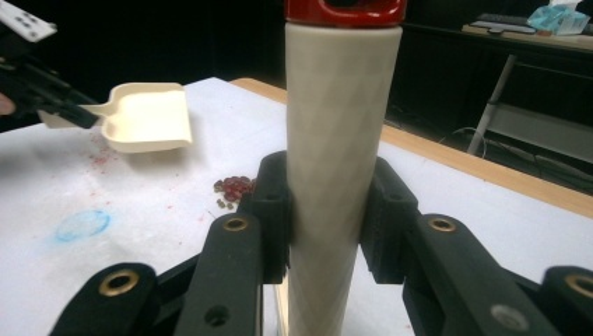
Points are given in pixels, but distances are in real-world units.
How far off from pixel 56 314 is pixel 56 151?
279mm

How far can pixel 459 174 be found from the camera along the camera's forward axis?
41.9 cm

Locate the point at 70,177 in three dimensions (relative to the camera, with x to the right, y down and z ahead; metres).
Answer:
(-0.285, 0.010, 0.382)

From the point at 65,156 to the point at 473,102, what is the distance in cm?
167.7

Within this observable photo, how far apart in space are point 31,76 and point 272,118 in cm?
33.1

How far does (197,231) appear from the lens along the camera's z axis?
1.036 ft

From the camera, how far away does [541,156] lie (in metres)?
1.60

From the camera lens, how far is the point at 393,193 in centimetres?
7.9

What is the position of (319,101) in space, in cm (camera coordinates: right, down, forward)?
(0.6, -1.5, 6.9)

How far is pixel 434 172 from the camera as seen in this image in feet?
1.38

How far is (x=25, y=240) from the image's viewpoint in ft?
0.98

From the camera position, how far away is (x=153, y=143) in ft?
1.24

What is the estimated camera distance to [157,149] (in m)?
0.38

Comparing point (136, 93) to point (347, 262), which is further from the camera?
point (136, 93)

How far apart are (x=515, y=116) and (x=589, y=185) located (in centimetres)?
55.8

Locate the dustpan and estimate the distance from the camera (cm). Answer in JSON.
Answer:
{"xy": [147, 116], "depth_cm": 44.4}

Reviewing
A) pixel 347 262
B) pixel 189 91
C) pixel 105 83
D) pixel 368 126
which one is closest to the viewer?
pixel 368 126
